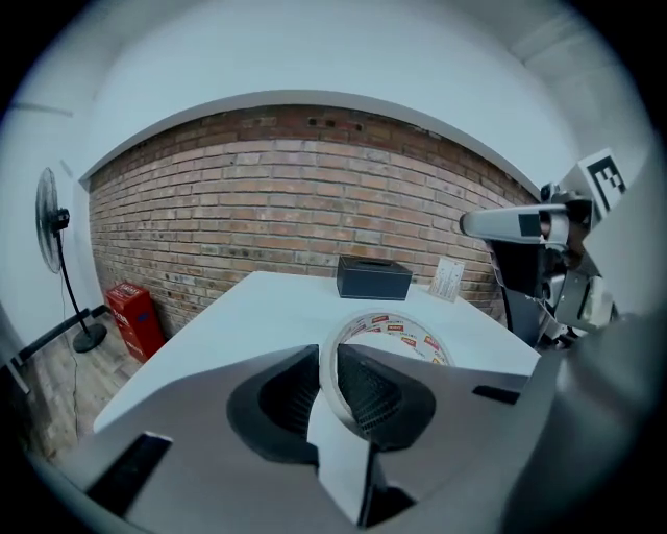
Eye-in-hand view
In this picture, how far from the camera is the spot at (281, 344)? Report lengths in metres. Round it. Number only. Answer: 0.26
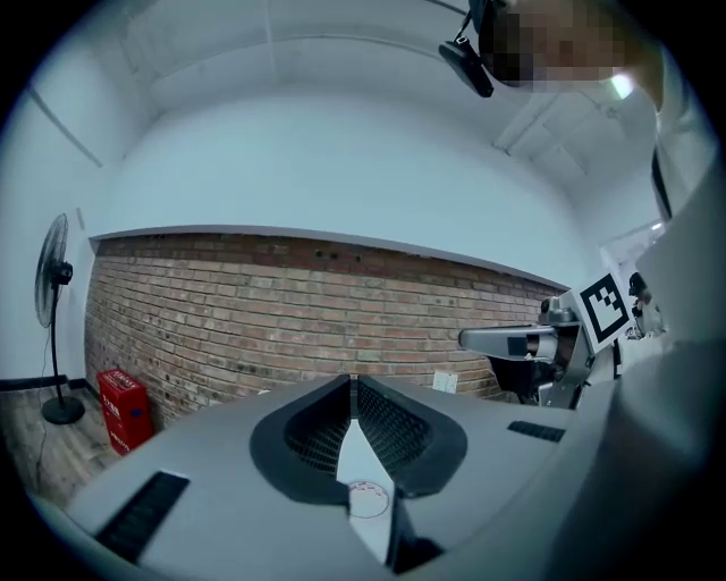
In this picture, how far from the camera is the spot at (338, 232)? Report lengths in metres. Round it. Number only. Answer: 0.74
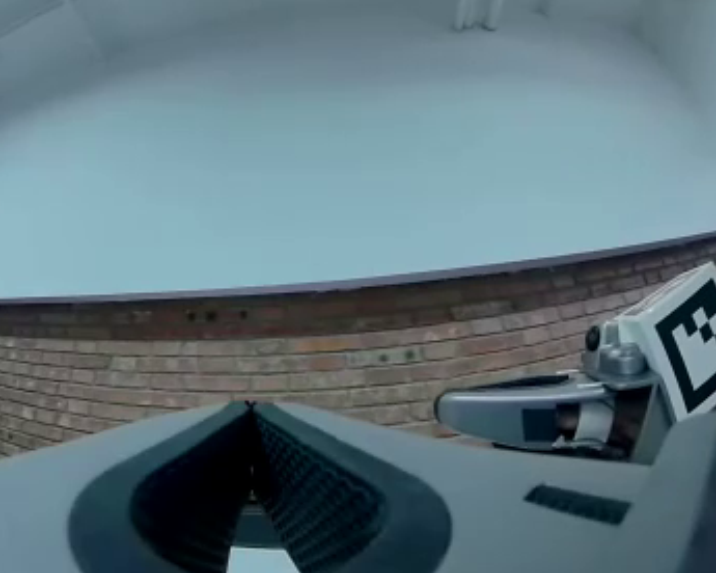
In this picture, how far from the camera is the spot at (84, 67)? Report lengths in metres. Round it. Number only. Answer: 1.27
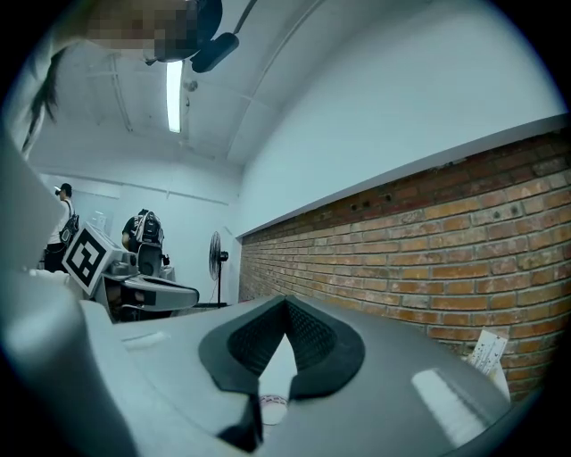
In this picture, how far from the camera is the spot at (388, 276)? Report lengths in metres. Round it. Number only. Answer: 0.51
